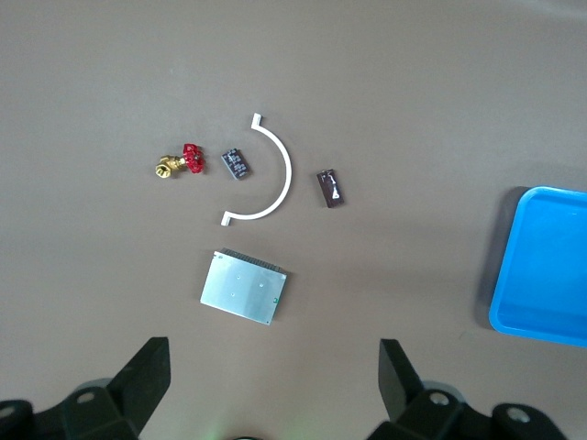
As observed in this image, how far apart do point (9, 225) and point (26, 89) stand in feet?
0.805

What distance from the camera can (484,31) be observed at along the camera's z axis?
57.4 centimetres

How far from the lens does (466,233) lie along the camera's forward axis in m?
0.626

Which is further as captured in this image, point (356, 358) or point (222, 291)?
point (356, 358)

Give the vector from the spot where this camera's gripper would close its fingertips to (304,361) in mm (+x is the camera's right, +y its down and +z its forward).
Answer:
(27, 199, 508)

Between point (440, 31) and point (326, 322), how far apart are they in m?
0.535

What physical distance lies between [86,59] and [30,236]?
0.336 metres

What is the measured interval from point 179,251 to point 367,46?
0.481 meters

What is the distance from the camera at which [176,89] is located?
1.979ft

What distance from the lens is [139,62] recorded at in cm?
59.8

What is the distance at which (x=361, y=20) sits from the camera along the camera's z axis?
57.7 centimetres

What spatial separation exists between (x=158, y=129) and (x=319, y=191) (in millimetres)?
300

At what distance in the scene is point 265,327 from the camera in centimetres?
66.4

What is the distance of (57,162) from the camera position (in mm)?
628

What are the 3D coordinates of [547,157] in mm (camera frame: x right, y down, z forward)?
(429, -114, 602)

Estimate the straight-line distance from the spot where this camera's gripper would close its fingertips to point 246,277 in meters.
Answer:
0.455

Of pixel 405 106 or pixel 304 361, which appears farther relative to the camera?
pixel 304 361

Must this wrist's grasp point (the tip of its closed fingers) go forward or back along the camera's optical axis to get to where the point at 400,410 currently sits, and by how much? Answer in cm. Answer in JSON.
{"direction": "back", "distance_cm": 4.7}

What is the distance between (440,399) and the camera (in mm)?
104

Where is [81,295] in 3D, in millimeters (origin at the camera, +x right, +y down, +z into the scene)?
(-406, 135, 665)

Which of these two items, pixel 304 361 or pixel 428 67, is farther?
pixel 304 361

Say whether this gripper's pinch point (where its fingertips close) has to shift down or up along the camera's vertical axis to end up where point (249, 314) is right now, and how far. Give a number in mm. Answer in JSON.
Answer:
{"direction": "down", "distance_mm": 97}

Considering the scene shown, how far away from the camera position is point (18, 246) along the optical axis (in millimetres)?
653

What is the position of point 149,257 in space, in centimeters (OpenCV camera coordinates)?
(-26.9, 6.1, 65.0)

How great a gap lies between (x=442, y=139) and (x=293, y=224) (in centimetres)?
29.3
